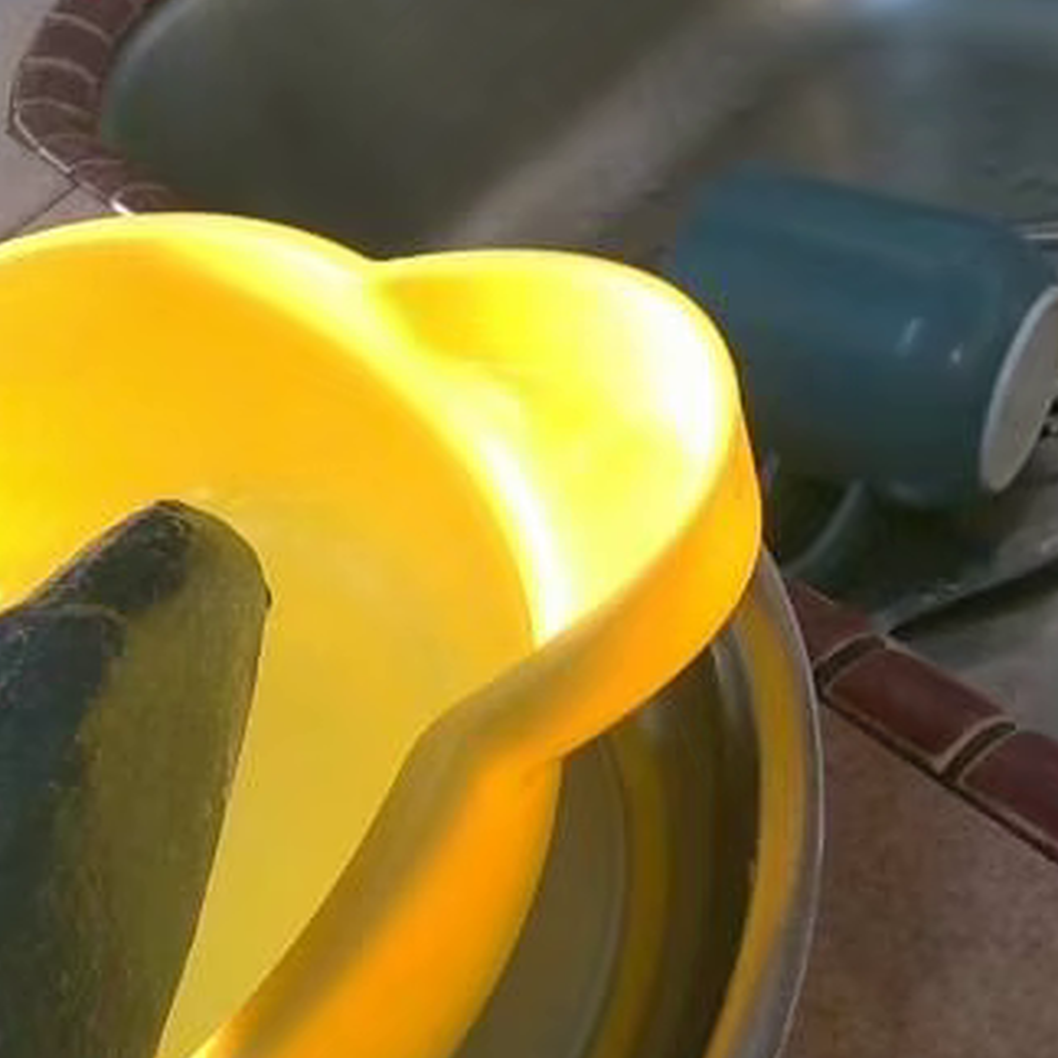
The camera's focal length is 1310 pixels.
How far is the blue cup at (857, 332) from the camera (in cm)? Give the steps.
Real size ~ 7.5 cm
Edge pixels: (817, 477), (894, 200)
Size in pixels = sqrt((894 - 817)**2 + (477 - 200)**2) = 288 px
Depth = focal length * real size / size in pixels = 1310 * 7.5 / 288 = 34.1 cm
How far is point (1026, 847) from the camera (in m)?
0.144
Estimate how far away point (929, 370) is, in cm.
32.1
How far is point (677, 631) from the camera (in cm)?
9.7
